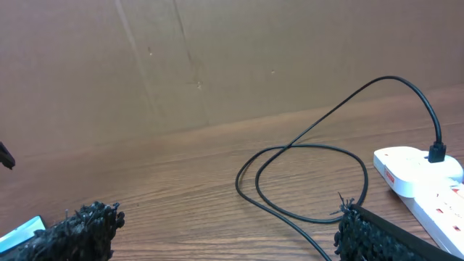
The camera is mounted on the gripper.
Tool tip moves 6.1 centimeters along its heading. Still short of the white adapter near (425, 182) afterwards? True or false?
true
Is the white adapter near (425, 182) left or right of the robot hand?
right
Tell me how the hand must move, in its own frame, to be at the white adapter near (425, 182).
right 21.3 centimeters / down 8.7 centimeters / forward 13.7 centimeters
